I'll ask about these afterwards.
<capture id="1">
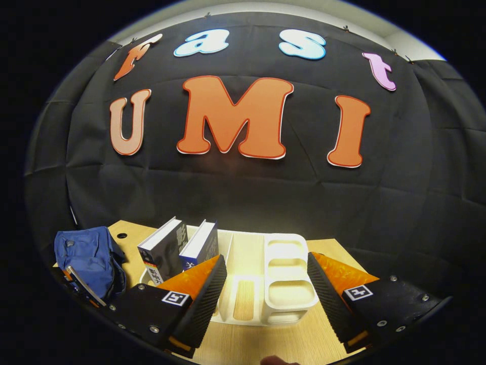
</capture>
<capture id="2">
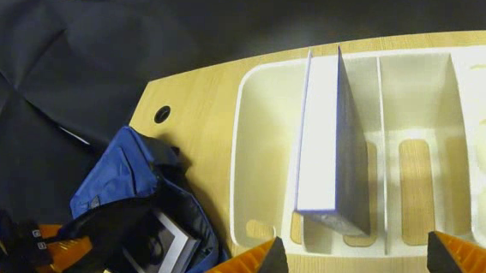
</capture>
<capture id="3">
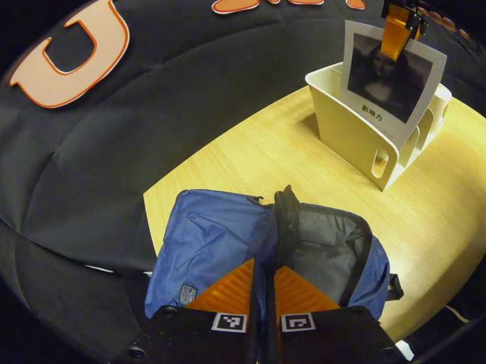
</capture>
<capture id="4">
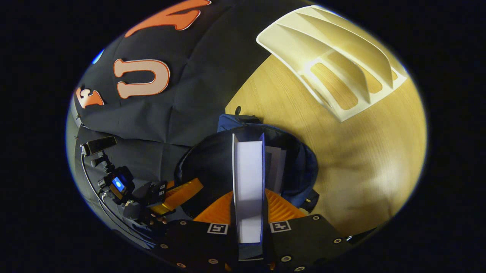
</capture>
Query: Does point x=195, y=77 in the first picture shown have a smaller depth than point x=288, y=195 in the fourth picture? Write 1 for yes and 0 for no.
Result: 0
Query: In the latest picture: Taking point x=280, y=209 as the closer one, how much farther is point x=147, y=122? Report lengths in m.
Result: 0.481 m.
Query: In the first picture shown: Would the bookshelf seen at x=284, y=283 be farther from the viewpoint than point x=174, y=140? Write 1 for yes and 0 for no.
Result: 0
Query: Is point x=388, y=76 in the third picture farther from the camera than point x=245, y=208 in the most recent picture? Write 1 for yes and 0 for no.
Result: 1
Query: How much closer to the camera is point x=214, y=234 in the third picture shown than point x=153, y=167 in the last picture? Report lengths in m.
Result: 0.327 m.
